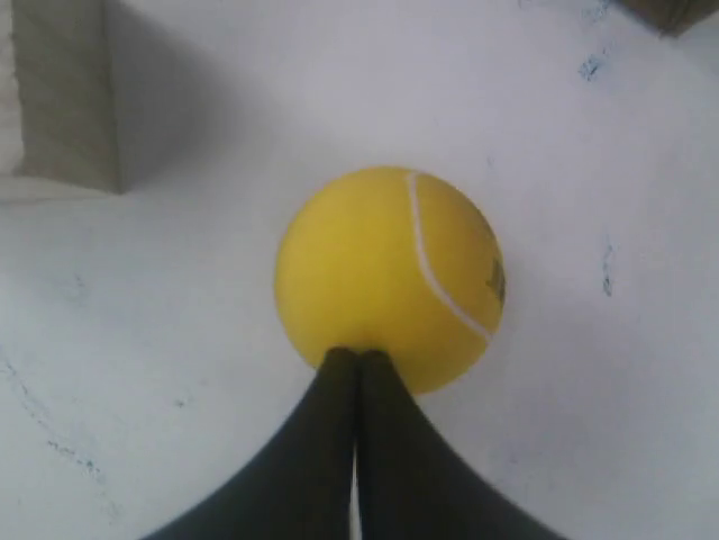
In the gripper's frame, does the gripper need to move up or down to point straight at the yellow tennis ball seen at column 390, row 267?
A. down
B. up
B. up

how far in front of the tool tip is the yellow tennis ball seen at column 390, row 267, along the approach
0.018 m.

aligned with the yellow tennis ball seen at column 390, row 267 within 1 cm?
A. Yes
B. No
B. No

